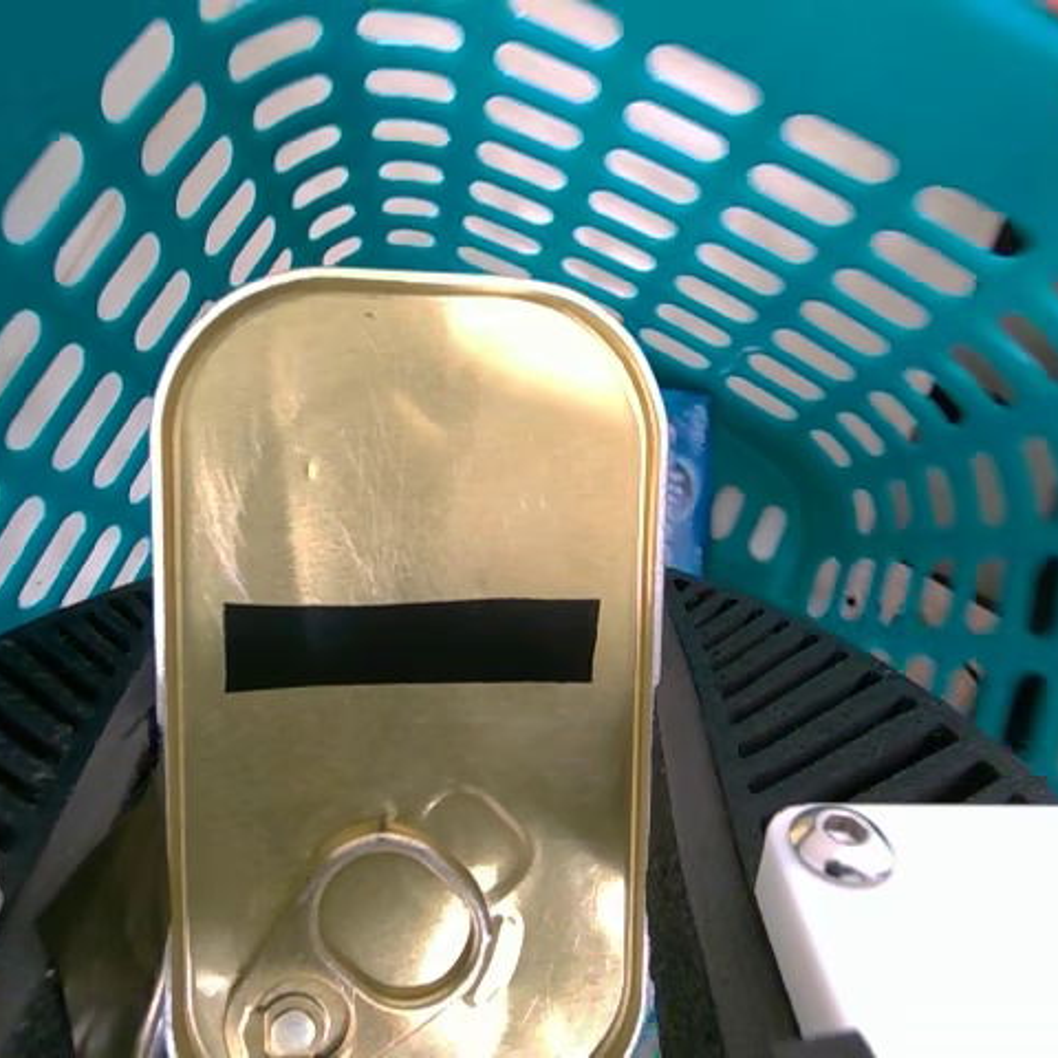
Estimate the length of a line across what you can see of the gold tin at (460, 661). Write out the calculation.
Real span ~ 5.7 cm
Opposite edges: (159, 664), (652, 660)
Span in pixels = sqrt((652 - 159)**2 + (664 - 660)**2) = 493 px
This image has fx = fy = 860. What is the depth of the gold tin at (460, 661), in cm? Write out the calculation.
Depth = focal length * real span / span in pixels = 860 * 5.7 / 493 = 9.9 cm
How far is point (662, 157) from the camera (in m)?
0.21
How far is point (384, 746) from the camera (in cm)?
9.9
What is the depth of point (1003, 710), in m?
0.20
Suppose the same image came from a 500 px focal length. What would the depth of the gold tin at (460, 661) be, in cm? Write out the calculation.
Depth = focal length * real span / span in pixels = 500 * 5.7 / 493 = 5.8 cm
